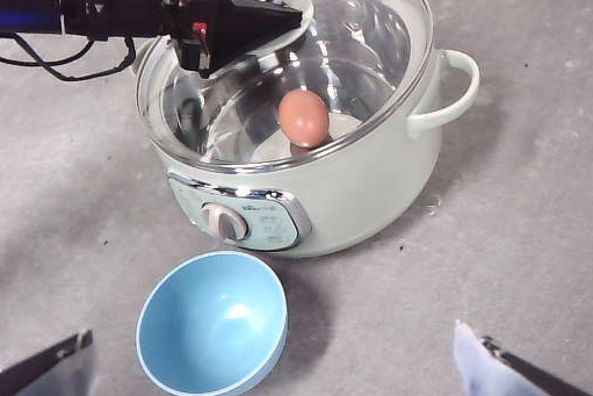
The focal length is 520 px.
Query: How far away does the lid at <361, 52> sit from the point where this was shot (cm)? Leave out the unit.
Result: 46.6
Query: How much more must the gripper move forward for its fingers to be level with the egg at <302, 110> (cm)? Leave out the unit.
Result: 33.5
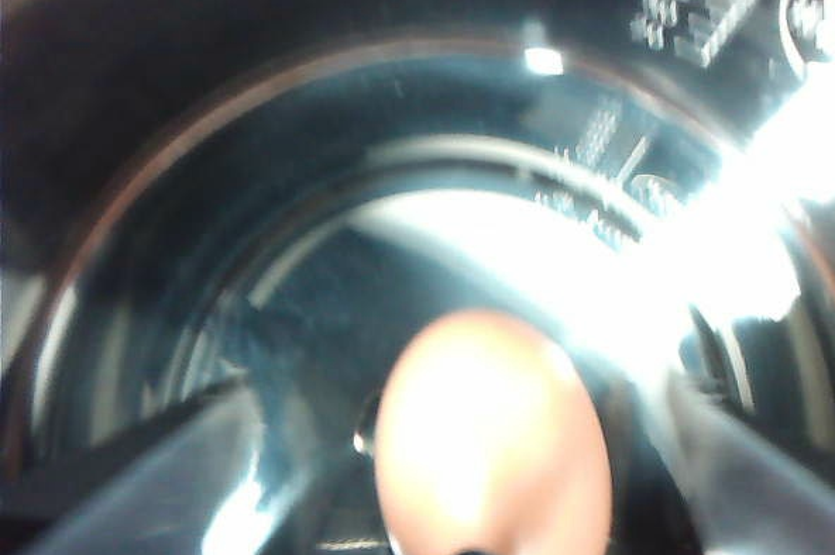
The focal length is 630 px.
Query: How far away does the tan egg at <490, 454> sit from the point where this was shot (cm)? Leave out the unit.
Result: 8.6
